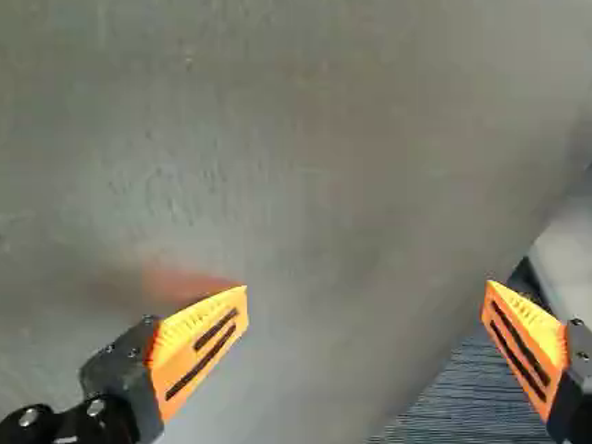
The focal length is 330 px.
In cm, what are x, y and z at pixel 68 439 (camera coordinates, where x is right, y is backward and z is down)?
(-7.0, -11.5, 6.8)

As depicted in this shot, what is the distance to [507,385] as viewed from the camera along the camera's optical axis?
3.066 ft

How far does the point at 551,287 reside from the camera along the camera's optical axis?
1.116 meters

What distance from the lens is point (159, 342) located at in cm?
13.9

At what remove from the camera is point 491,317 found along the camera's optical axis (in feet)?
0.519

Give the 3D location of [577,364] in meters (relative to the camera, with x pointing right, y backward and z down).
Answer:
(0.100, -0.103, 0.052)

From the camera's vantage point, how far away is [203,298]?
0.180 m

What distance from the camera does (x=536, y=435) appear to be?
0.840 m

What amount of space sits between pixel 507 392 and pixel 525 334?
108.1cm

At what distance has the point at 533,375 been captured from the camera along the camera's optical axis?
120mm

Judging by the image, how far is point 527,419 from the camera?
0.867 m

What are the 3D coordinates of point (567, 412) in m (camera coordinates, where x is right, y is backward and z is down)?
(0.093, -0.099, 0.067)

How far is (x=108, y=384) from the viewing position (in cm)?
11.7
